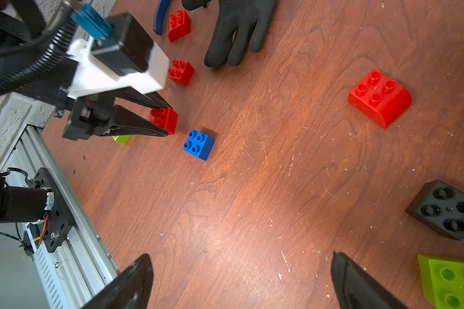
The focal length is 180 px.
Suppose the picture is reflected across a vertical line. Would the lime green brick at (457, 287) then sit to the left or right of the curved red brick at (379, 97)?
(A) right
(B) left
B
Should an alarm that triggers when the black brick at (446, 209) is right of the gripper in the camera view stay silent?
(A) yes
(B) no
B
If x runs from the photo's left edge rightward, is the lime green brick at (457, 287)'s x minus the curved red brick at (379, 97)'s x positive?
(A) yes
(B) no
A
